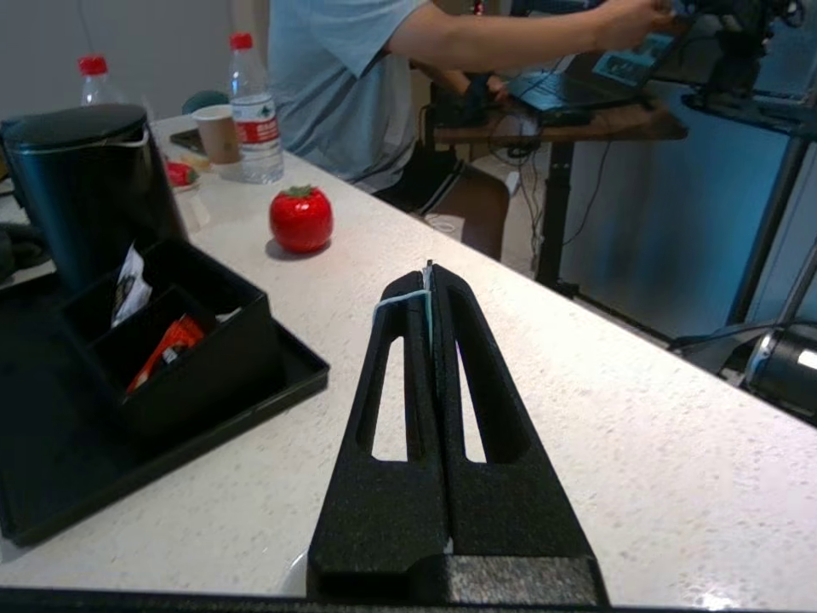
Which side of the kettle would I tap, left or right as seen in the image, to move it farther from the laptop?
right
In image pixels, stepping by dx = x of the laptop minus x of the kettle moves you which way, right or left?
right
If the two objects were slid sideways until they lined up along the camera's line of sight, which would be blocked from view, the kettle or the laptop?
the laptop
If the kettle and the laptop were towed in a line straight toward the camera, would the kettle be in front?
yes
